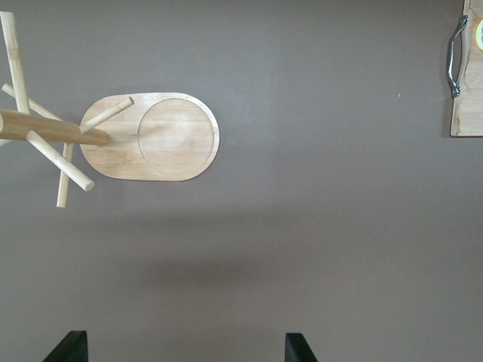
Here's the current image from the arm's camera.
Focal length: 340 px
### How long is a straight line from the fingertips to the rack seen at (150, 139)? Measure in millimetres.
Estimated at 412mm.

